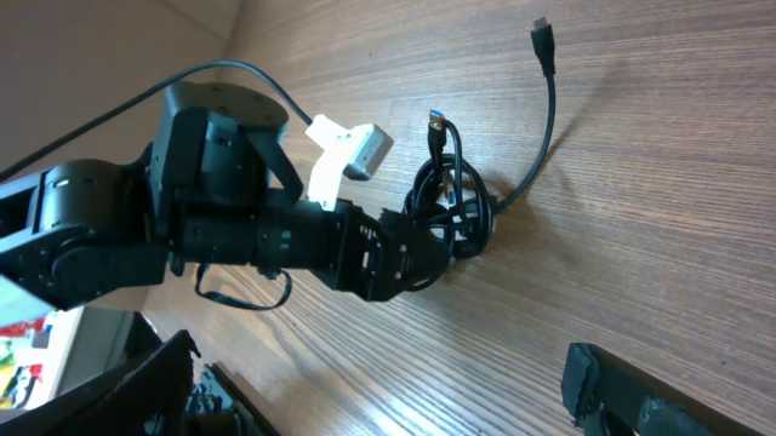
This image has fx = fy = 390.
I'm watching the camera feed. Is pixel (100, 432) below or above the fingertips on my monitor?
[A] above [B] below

B

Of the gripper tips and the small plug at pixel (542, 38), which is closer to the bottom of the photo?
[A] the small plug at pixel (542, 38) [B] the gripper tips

B

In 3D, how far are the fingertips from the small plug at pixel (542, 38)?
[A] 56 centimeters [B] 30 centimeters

B

